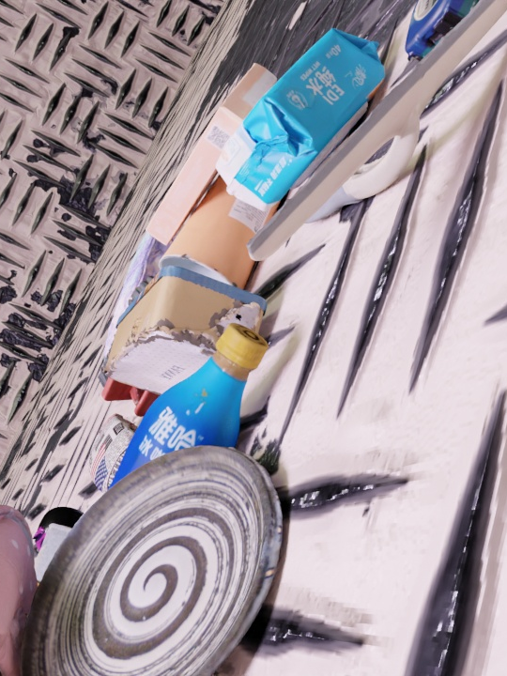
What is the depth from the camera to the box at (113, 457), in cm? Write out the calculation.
Edge pixels: (128, 419), (96, 489)
Real size parallel to the image plane ≈ 7.4 cm
Size in pixels = √((128 - 96)² + (489 - 419)²) = 77 px
Focal length ≈ 860 px
Distance = focal length × real size / size in pixels = 860 × 7.4 / 77 = 82.6 cm
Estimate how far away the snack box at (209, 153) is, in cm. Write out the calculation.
Edge pixels: (263, 67), (155, 240)
Real size parallel to the image plane ≈ 17.8 cm
Size in pixels = √((263 - 155)² + (240 - 67)²) = 204 px
Distance = focal length × real size / size in pixels = 860 × 17.8 / 204 = 75.0 cm
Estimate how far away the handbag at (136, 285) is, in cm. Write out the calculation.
Edge pixels: (155, 238), (103, 358)
Real size parallel to the image plane ≈ 15.0 cm
Size in pixels = √((155 - 103)² + (358 - 238)²) = 131 px
Distance = focal length × real size / size in pixels = 860 × 15.0 / 131 = 98.5 cm
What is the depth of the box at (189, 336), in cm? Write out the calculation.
Edge pixels: (146, 289), (258, 330)
Real size parallel to the image plane ≈ 9.6 cm
Size in pixels = √((258 - 146)² + (330 - 289)²) = 119 px
Distance = focal length × real size / size in pixels = 860 × 9.6 / 119 = 69.4 cm
